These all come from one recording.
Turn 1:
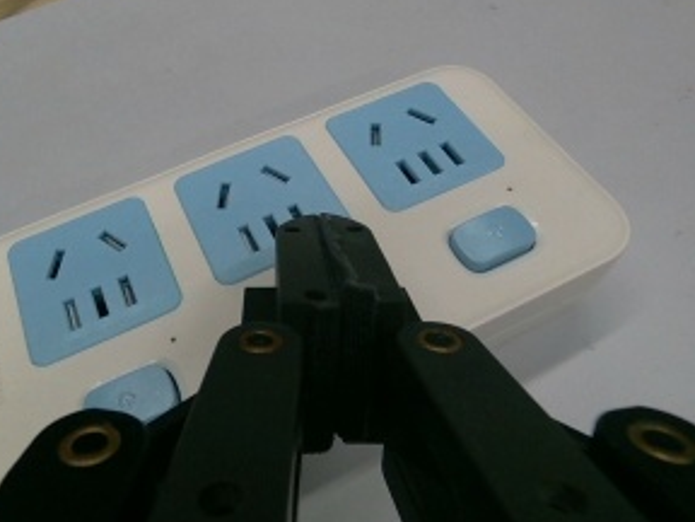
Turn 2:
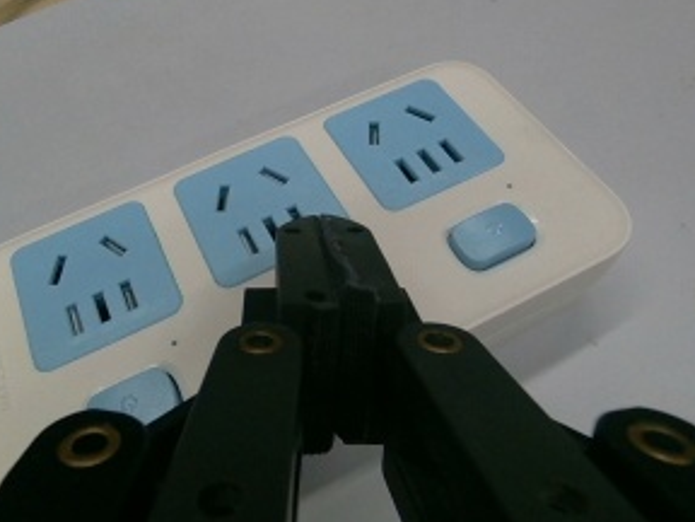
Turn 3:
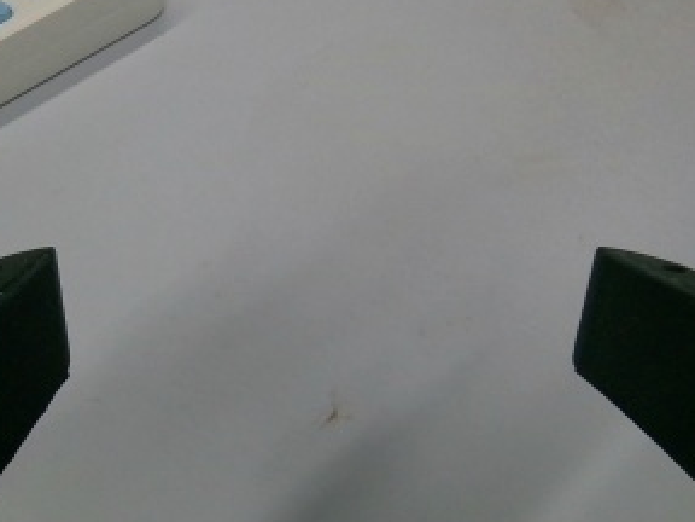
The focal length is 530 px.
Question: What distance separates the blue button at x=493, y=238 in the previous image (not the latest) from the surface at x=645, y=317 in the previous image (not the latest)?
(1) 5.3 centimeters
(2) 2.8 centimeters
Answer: 1

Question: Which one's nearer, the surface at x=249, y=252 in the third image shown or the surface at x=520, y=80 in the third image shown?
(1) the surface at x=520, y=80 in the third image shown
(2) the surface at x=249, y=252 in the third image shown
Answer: 2

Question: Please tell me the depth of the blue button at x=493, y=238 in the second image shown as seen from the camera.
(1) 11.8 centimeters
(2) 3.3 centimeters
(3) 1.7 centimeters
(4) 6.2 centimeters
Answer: 1

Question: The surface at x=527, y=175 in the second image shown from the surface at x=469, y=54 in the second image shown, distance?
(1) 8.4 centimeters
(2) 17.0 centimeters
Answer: 1

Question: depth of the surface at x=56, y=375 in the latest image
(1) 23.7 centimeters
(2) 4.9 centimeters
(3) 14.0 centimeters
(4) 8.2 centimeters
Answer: 4

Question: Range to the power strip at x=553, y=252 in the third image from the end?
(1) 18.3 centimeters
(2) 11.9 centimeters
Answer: 2

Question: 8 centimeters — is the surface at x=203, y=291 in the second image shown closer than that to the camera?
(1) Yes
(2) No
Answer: 2

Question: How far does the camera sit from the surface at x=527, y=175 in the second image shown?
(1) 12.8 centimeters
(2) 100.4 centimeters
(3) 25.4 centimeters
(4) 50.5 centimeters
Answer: 1

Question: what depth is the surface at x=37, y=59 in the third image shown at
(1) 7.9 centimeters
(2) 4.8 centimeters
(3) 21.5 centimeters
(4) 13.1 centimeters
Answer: 3

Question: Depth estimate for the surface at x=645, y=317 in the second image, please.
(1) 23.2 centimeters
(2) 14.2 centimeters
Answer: 2

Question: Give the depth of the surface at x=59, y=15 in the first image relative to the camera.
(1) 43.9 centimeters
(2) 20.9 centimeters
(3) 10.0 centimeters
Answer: 2

